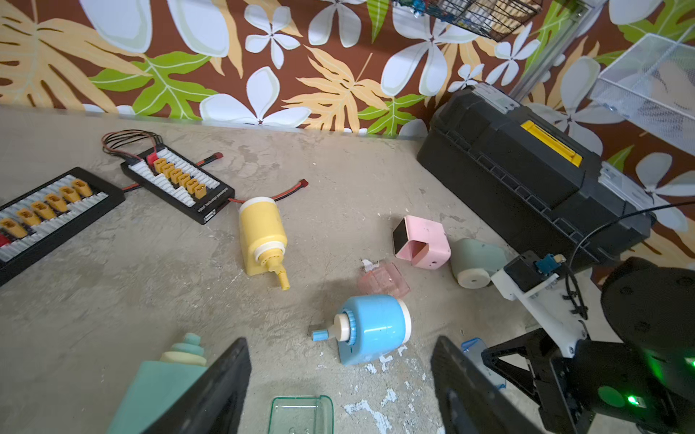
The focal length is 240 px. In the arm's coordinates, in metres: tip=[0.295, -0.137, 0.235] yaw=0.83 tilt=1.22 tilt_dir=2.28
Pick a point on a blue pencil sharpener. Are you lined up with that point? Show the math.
Blue pencil sharpener: pixel (370, 329)
Spot straight below the gripper: (278, 412)
Gap right in the image ≈ 0.073 m
Gap up in the image ≈ 0.058 m
Image right, in the arm's axes = (cos(yaw), sin(yaw)) = (cos(0.83), sin(0.83)) = (0.675, 0.738)
Image up, in the arm's axes = (-sin(yaw), cos(yaw)) = (-0.738, 0.675)
Move = gap right × image right + gap up × image up = 0.073 × (0.675, 0.738) + 0.058 × (-0.738, 0.675) = (0.006, 0.093) m
Goal = tip + move = (0.295, -0.137) + (0.006, 0.093) = (0.301, -0.044) m
Length of the move = √(0.006² + 0.093²) = 0.093 m
Lined up (within 0.02 m)? 0.093 ≥ 0.02, so no
